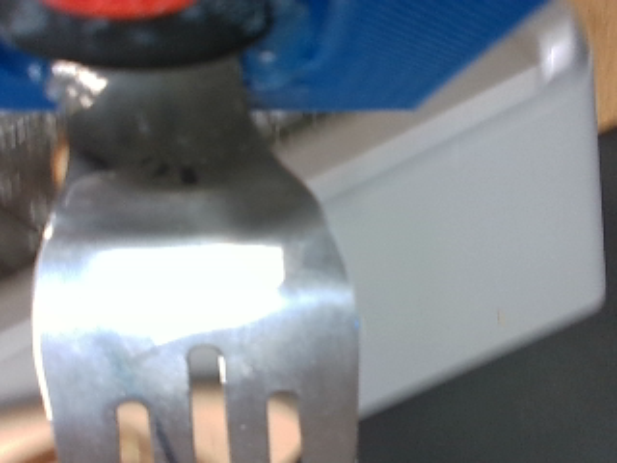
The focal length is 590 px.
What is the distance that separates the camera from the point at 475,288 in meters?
0.28

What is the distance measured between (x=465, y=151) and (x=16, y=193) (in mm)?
271

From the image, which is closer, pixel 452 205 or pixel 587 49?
pixel 587 49

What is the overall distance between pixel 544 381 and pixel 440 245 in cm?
28.2

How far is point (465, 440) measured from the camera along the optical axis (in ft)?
1.52

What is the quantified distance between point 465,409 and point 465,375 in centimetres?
2.9

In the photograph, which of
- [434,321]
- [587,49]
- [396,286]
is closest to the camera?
[587,49]

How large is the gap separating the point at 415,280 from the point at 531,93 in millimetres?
95

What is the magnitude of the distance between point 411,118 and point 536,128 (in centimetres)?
4.8

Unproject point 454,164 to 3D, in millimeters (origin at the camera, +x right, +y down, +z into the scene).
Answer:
(50, -23, 216)

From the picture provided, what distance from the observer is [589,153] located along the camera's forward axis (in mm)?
233

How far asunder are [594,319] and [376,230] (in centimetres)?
33.8

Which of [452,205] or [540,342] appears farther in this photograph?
[540,342]

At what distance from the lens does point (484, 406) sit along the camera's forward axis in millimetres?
473

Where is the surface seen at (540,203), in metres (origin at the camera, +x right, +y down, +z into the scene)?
(0.093, -0.011, 0.246)

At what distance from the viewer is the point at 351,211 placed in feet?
0.72

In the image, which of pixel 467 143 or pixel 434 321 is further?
pixel 434 321

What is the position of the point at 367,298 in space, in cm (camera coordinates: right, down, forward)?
(2.2, 3.0, 26.0)

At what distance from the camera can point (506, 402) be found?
0.47m

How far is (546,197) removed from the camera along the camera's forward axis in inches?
9.64

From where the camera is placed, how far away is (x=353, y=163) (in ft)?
0.67

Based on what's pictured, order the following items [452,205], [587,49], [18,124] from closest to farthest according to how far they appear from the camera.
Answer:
[587,49] < [452,205] < [18,124]

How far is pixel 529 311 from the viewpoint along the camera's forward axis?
1.016ft
